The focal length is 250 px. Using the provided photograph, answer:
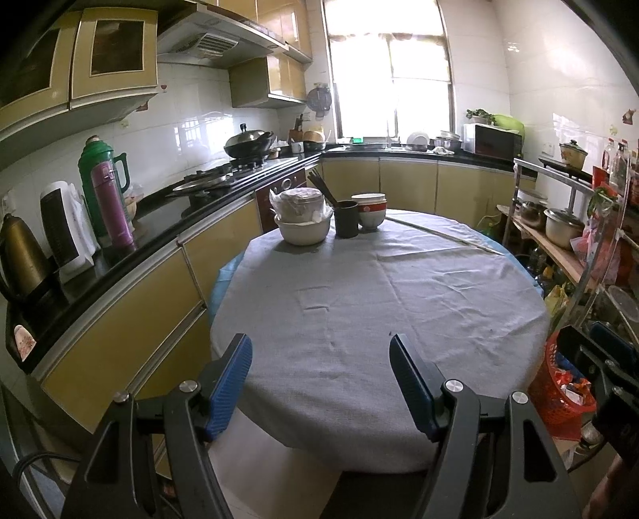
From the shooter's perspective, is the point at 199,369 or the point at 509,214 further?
the point at 509,214

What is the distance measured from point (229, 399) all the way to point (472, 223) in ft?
6.54

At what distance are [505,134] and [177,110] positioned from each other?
89.50 inches

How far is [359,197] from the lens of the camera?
768 millimetres

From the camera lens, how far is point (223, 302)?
0.53m

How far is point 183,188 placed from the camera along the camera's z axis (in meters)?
0.72

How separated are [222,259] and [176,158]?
2.630 feet

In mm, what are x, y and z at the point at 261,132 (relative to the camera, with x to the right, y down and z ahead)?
(-345, -858, 1286)

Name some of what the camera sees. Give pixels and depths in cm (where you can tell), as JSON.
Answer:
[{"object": "red-and-white bowl", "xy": [370, 210], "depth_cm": 74.6}, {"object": "grey tablecloth", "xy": [380, 300], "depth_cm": 50.5}, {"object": "kitchen counter", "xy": [120, 255], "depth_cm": 44.0}, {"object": "basket", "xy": [560, 391]}]

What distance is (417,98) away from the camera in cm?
169.4

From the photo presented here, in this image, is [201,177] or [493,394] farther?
[201,177]

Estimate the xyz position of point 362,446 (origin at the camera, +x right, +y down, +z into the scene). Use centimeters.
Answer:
(5.8, 23.1, 26.6)

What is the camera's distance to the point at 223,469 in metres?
0.67

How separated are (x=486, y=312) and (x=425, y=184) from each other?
4.671 ft

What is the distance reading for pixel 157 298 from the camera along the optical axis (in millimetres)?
537

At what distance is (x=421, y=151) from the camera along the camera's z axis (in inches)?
62.11

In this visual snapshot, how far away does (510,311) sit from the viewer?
41.1 cm

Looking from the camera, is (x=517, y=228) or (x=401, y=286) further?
(x=517, y=228)
